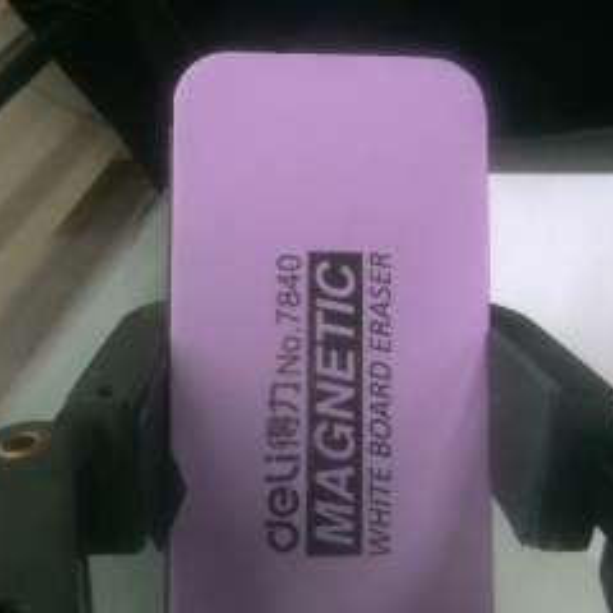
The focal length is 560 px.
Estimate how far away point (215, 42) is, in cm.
119.2
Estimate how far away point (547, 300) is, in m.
0.38
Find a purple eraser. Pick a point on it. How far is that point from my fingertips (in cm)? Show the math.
Where the fingertips would meet: at (313, 343), depth ≈ 11.4 cm
Purple eraser: at (330, 151), depth ≈ 8.7 cm
Forward = object depth − fingertip depth = 8.7 − 11.4 = -2.7 cm
Right of the fingertips ≈ 0.1 cm
Down from the fingertips ≈ -3.2 cm
Total distance = √(forward² + right² + down²) = √((-2.7)² + 0.1² + (-3.2)²) = 4.2 cm
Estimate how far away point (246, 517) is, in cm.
8.6
